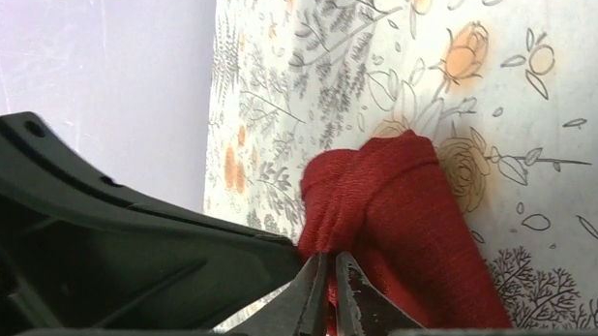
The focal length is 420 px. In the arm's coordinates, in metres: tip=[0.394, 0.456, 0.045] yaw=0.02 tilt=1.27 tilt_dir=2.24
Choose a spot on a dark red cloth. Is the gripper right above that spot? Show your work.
Dark red cloth: at (385, 217)
Going straight down, the gripper lands at: (412, 253)
Error right in the picture ≈ 0.025 m (measured in the arm's xy plane; from this camera angle, the point appears left of the landing spot)
Error up in the picture ≈ 0.015 m
Picture right, in the arm's axes = (cos(yaw), sin(yaw)) = (cos(0.02), sin(0.02)) = (1.000, 0.020)
Picture up, in the arm's axes = (-sin(yaw), cos(yaw)) = (-0.020, 1.000)
Move = error right × picture right + error up × picture up = 0.025 × (1.000, 0.020) + 0.015 × (-0.020, 1.000) = (0.025, 0.015) m
Goal = tip + move = (0.394, 0.456) + (0.025, 0.015) = (0.419, 0.471) m
Length of the move = √(0.025² + 0.015²) = 0.029 m
Lined up (within 0.02 m)? 0.029 ≥ 0.02, so no
